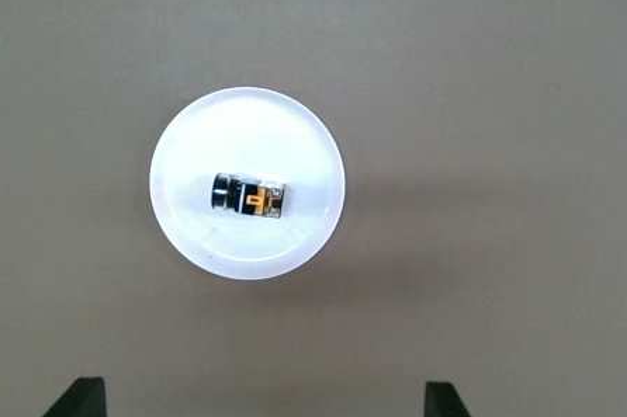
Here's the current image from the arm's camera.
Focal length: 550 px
how far to the pale round plate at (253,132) from the fingertips -> About 38.6 centimeters.
